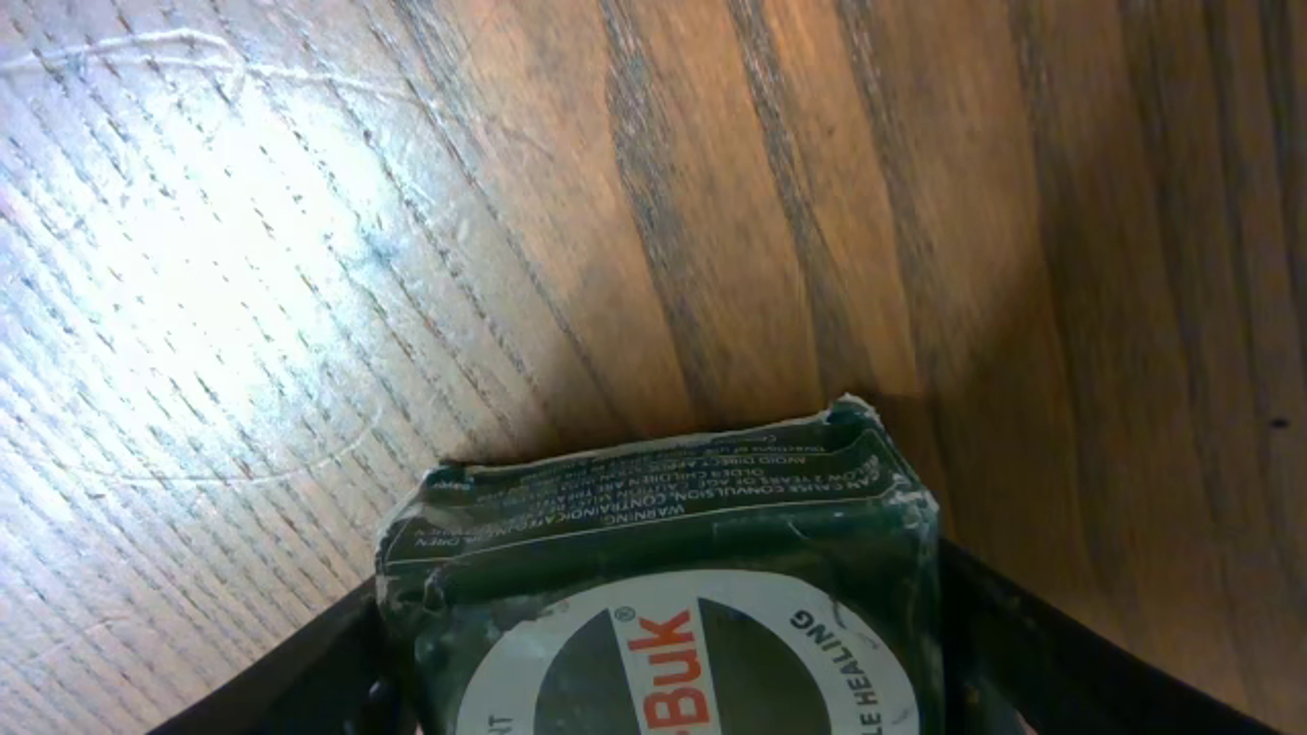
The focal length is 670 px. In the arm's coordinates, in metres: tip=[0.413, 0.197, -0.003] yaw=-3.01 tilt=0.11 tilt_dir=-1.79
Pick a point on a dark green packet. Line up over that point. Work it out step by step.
Dark green packet: at (679, 584)
Going straight down, the gripper lands at: (646, 607)
Gap right in the image: about 0.003 m
Gap up in the image: about 0.019 m
Image right, in the arm's axes = (cos(yaw), sin(yaw)) = (cos(-3.01), sin(-3.01)) = (-0.991, -0.131)
Image up, in the arm's axes = (-sin(yaw), cos(yaw)) = (0.131, -0.991)
Move = gap right * image right + gap up * image up = 0.003 * (-0.991, -0.131) + 0.019 * (0.131, -0.991) = (0.000, -0.019) m
Target = tip + move = (0.413, 0.197) + (0.000, -0.019) = (0.413, 0.178) m
Distance to move = sqrt(0.000^2 + (-0.019)^2) = 0.019 m
Lined up already (within 0.02 m)? 0.019 < 0.02, so yes
